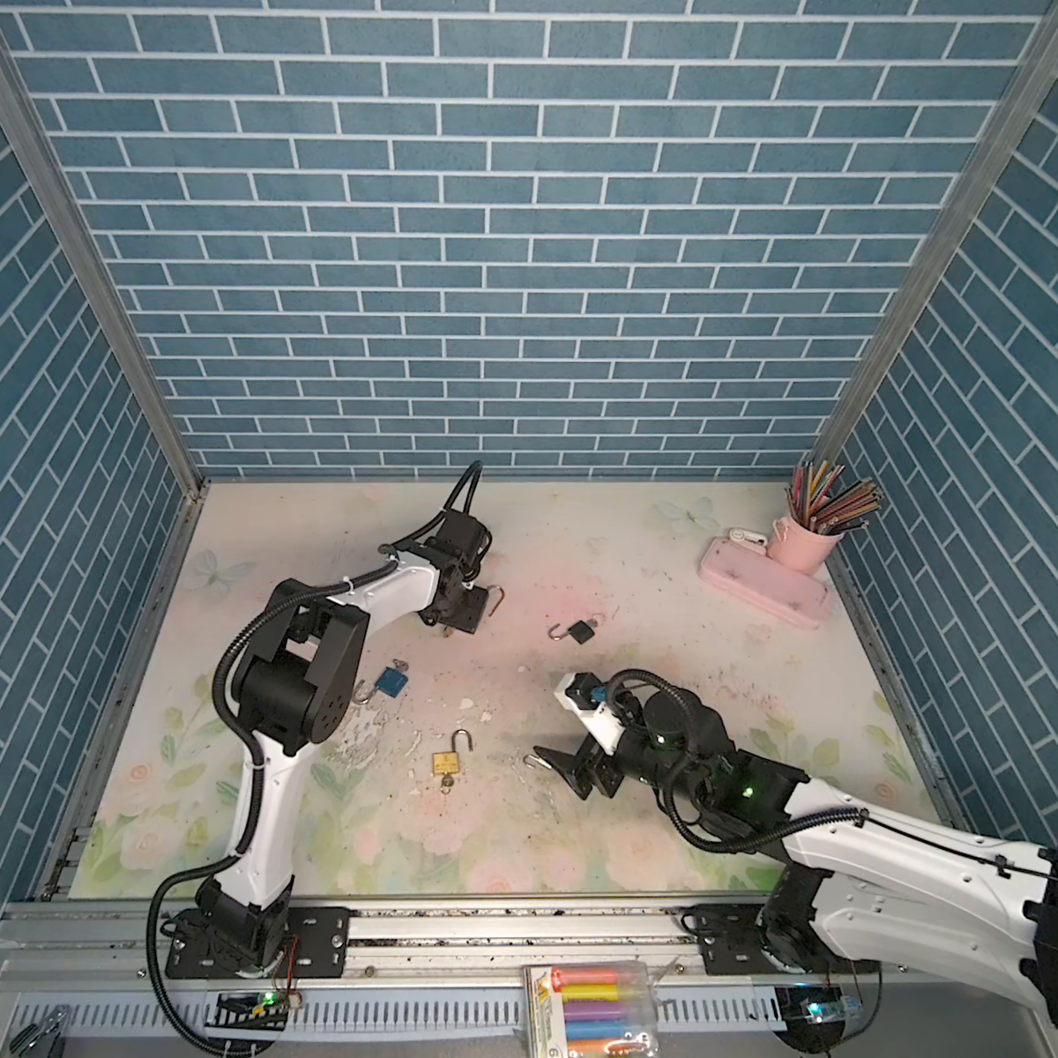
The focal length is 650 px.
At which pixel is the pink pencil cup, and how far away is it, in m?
(808, 553), 1.058 m
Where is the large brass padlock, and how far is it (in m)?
(443, 763), 0.886 m
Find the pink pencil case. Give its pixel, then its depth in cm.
(751, 575), 107.6 cm
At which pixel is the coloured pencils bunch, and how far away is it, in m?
(818, 495), 1.060 m
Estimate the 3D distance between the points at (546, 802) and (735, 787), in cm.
30.1
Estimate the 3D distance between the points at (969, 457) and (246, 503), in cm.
114.4
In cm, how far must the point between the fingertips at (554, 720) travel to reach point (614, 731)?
10.9
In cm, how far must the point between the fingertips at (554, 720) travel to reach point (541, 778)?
12.4
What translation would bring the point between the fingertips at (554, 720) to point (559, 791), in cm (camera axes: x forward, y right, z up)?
6.5, 1.5, -11.2
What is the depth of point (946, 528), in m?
0.918
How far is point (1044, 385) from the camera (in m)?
0.765
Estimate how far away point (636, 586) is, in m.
1.088
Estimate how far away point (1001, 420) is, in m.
0.823
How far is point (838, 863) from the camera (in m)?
0.554
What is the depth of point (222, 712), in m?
0.535
